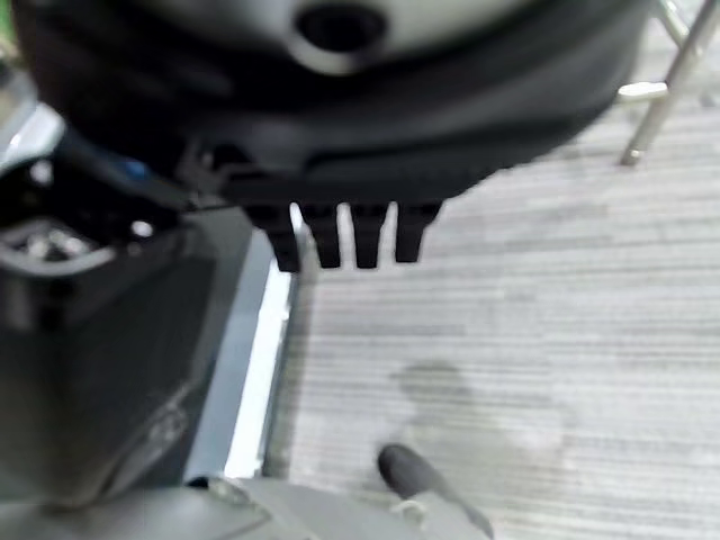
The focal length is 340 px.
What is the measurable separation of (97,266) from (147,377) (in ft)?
0.100

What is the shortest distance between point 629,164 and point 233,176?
2.806 ft

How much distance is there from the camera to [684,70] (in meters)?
0.466

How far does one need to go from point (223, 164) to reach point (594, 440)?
25.13 inches

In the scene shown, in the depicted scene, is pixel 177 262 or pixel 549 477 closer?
pixel 177 262

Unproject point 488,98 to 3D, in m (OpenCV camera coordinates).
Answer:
(0.020, -0.028, 0.052)

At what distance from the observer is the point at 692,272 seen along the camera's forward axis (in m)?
0.572

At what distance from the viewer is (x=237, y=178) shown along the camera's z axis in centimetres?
6.8

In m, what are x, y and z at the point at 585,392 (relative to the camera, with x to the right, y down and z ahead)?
(0.357, 0.175, 0.536)

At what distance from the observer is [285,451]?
58.9 cm

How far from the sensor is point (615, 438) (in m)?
0.503

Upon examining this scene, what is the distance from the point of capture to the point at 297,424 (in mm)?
603

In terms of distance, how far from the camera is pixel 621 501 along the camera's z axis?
1.549ft

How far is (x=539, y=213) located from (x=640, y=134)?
21.5 centimetres

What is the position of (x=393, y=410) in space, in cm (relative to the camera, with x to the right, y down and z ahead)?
(5.8, 22.0, 57.9)

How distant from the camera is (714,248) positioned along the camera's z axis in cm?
57.8

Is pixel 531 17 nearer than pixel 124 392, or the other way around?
pixel 531 17

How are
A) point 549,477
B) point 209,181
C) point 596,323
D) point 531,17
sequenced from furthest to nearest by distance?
point 596,323, point 549,477, point 209,181, point 531,17

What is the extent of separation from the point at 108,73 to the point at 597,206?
792 mm

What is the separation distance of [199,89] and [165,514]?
0.406ft

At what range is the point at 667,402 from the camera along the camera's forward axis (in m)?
0.506

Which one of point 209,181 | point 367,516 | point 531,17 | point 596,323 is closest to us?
point 531,17

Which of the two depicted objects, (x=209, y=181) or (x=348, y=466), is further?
(x=348, y=466)
